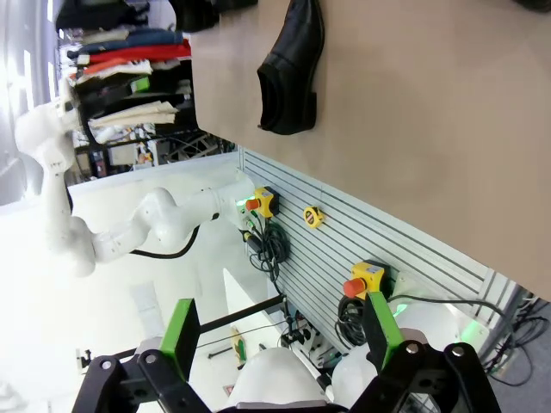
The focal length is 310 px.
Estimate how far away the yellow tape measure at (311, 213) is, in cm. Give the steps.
Actual size ≈ 6.0 cm
Edge pixels: (308, 206), (318, 226)
Size in the image = √((318 - 308)² + (226 - 206)²) = 22 px
Depth = focal length × actual size / size in the image = 310 × 6.0 / 22 = 84.5 cm
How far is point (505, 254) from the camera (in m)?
0.30
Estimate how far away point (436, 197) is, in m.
0.38
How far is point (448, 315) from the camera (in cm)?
52.0
